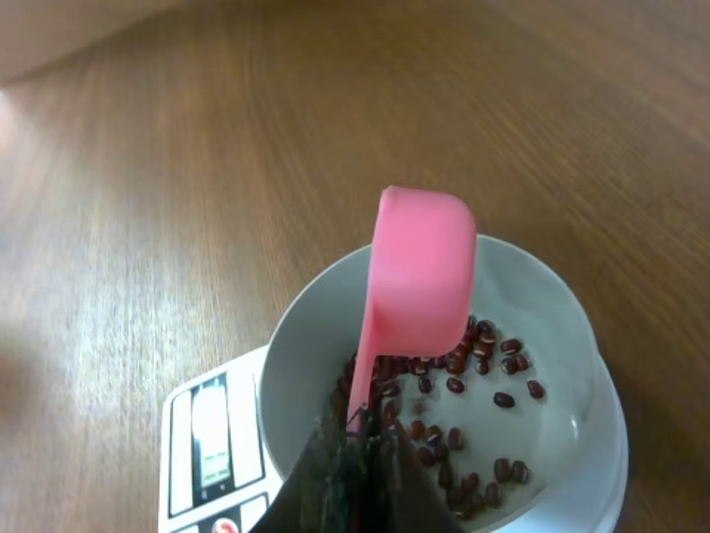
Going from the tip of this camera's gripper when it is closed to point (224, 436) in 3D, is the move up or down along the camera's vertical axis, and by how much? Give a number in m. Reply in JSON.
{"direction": "down", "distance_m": 0.053}

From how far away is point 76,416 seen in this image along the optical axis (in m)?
0.314

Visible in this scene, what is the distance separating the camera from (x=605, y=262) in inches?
10.59

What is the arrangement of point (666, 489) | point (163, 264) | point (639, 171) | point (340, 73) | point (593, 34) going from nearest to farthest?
point (666, 489)
point (639, 171)
point (163, 264)
point (593, 34)
point (340, 73)

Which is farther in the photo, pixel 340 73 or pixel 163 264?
pixel 340 73

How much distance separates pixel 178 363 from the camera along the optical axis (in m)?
0.317

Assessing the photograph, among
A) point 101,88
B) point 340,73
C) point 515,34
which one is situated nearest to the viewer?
point 515,34

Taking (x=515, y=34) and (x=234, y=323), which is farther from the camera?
(x=515, y=34)

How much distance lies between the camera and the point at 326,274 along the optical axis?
0.208 m

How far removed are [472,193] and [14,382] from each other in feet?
1.172

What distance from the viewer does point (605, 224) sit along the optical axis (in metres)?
0.286

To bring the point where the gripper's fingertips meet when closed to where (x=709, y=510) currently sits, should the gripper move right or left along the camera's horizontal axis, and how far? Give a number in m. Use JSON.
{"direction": "right", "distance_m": 0.139}

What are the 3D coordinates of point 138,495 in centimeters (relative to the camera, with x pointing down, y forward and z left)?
(12.6, 26.6, 11.9)

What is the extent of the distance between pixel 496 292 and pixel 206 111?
0.434 m

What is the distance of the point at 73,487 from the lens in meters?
0.282

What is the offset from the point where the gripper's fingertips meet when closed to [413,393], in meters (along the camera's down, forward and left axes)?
(0.020, 0.112, -0.023)

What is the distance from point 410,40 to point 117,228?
0.344 m

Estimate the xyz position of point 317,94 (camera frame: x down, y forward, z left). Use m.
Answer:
(-0.174, 0.485, 0.038)

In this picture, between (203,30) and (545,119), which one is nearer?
(545,119)

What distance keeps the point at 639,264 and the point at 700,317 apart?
0.041m

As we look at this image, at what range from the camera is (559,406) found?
185mm

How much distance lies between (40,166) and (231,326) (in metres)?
0.411

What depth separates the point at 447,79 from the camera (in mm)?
433

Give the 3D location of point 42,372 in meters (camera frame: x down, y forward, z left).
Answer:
(0.076, 0.350, 0.225)

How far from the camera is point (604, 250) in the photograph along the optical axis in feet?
0.899

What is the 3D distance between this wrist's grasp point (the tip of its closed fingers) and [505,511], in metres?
0.104

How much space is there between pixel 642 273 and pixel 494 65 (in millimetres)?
249
